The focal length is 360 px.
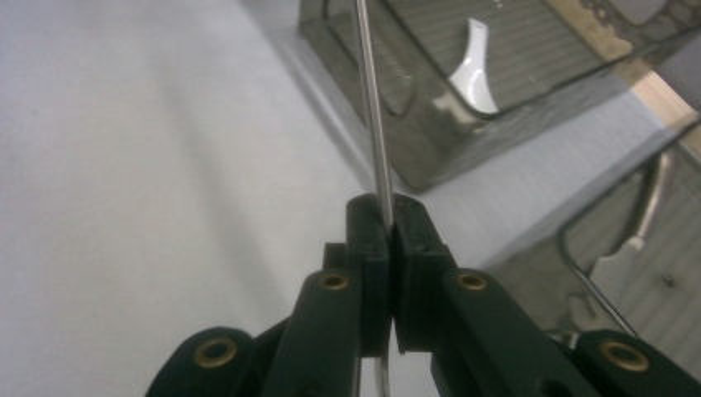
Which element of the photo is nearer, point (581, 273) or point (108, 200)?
point (581, 273)

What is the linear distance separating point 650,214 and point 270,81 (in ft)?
0.907

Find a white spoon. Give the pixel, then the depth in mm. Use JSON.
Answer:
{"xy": [475, 75], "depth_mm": 249}

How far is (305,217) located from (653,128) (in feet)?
0.995

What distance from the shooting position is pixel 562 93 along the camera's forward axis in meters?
0.179

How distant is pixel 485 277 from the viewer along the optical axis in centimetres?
7.0

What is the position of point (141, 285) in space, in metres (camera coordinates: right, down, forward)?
(-0.094, 0.039, 0.161)

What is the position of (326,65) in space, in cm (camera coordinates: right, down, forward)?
(-1.5, -8.7, 23.4)

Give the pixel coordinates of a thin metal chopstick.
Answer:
(372, 108)

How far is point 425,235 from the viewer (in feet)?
0.261

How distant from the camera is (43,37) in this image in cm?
20.4

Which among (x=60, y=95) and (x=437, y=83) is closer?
(x=437, y=83)

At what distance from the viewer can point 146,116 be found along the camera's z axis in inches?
7.76

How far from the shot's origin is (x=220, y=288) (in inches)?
6.63

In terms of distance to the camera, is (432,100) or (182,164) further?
(182,164)

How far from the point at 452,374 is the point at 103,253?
16.4 cm

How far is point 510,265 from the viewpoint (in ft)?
0.525

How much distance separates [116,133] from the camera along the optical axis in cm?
18.9

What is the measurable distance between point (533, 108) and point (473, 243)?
8.1 cm
